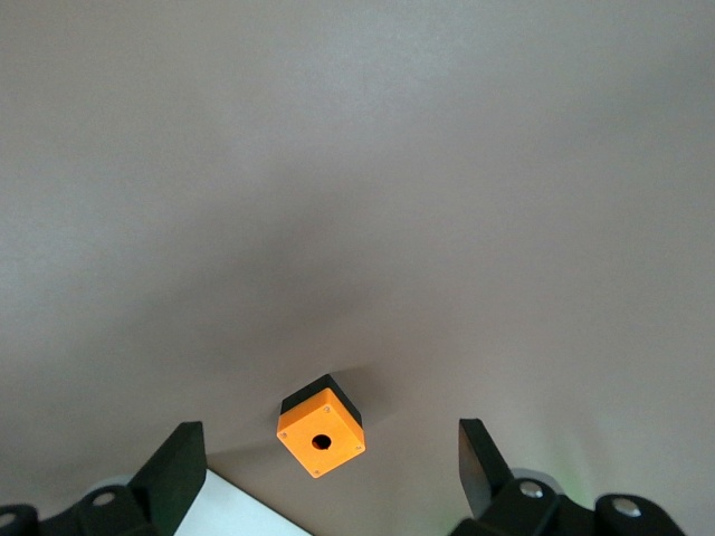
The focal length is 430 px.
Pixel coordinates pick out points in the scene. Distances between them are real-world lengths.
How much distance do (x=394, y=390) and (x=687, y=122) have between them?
441 mm

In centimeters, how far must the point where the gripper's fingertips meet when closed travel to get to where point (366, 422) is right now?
40.7

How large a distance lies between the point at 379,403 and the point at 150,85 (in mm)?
431

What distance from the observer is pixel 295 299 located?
1.607ft

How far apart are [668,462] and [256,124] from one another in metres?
0.705

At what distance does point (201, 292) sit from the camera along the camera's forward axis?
47.9cm

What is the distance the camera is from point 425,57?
420 millimetres

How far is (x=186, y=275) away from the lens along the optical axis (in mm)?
472

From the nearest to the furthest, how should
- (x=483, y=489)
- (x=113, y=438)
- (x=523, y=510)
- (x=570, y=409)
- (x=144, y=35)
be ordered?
1. (x=523, y=510)
2. (x=483, y=489)
3. (x=144, y=35)
4. (x=113, y=438)
5. (x=570, y=409)

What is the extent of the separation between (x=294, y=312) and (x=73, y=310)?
0.801 ft

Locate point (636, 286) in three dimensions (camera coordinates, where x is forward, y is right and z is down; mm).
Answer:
(515, 332, 20)

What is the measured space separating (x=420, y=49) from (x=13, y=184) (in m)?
0.426

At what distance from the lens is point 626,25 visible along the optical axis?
0.424m

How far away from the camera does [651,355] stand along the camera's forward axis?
0.547 metres

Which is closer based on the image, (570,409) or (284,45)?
(284,45)

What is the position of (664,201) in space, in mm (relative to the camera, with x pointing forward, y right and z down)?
(484, 344, -77)

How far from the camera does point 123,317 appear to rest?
18.97 inches

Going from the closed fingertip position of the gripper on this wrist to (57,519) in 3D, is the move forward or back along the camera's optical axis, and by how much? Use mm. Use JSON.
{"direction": "back", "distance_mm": 61}

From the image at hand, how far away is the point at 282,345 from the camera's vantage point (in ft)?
1.660

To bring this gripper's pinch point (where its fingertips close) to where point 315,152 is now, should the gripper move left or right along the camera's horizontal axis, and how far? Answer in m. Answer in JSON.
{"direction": "left", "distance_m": 0.035}

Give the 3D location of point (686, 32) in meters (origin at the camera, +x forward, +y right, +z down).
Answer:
(0.430, 0.327, -0.237)

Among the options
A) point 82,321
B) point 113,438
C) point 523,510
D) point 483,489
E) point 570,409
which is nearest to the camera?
point 523,510

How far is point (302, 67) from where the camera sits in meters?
0.416

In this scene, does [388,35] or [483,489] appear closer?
[483,489]

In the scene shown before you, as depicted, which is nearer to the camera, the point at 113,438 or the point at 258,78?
the point at 258,78

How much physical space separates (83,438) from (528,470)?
0.579 meters

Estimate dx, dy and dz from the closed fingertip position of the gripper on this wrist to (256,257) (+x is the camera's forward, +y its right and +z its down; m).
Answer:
(0.307, -0.102, -0.073)
